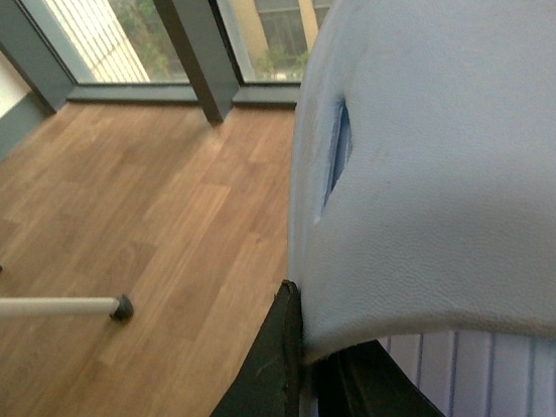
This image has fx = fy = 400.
### What's the range from the camera to the spot at <102, 283>? Give it in centimeters.
95.4

### Let me know whether the pale blue slide sandal @ <449, 162> is farther from the camera than 4 cm. Yes or no?
yes

### Estimate depth: the spot at <398, 98>. Give it in centimeters.
7.9

### how far away is the pale blue slide sandal @ <449, 162> from the spot at <154, 291>
Give it in centimeters.
90.8

### Depth reading at the spot at <154, 291>? Give it in centimeters.
90.0

